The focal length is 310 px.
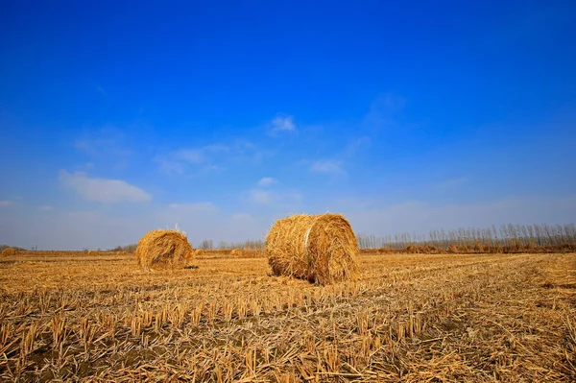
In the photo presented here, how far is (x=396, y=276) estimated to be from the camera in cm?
979

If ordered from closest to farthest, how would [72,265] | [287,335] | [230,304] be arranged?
[287,335] → [230,304] → [72,265]

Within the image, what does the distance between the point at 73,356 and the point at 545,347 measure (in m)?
5.17

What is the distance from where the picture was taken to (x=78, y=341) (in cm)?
377

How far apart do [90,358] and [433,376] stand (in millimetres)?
3424

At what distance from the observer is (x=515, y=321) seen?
448 cm

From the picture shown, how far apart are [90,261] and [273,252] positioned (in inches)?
724

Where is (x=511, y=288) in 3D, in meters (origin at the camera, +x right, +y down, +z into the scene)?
(5.11, 2.22, 7.20)

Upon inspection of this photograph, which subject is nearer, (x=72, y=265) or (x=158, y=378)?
(x=158, y=378)

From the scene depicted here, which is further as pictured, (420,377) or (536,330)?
(536,330)

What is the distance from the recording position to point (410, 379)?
9.32 feet

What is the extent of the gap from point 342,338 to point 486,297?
13.4 feet

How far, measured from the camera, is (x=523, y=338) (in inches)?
150

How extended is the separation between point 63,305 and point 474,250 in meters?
42.9

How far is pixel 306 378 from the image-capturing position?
2.84 metres

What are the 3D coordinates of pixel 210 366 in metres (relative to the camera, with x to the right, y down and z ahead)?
(-0.75, 1.70, 3.06)

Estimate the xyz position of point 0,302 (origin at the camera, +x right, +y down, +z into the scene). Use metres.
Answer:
(-5.42, 2.10, 5.93)

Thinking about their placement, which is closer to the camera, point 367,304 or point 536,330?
point 536,330

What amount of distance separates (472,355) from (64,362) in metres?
4.21

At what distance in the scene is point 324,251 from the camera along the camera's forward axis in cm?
961

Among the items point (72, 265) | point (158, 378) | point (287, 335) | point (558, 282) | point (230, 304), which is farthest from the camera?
point (72, 265)

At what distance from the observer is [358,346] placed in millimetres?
3570

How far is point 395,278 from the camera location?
9312 mm
